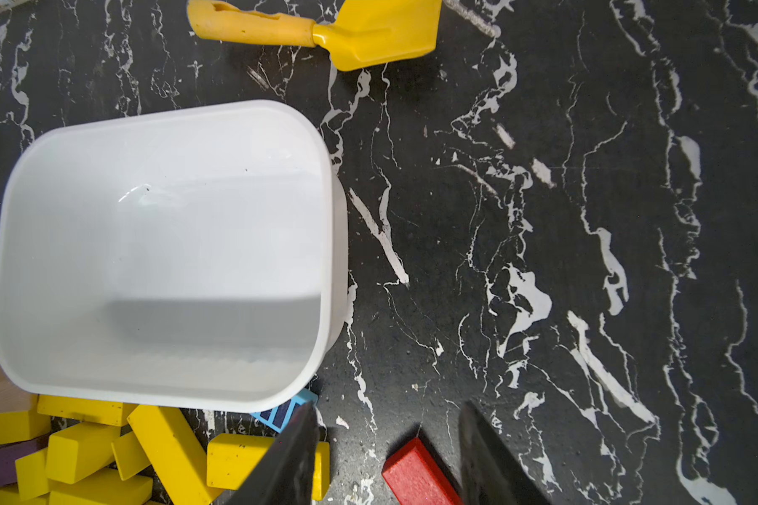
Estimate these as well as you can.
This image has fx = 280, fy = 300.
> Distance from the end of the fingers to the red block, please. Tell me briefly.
Looks like 11.8 cm.
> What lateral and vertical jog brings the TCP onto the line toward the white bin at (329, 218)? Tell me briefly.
Just 3.3 cm left and 3.7 cm up.
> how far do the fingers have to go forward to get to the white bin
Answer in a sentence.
It's 8.0 cm.
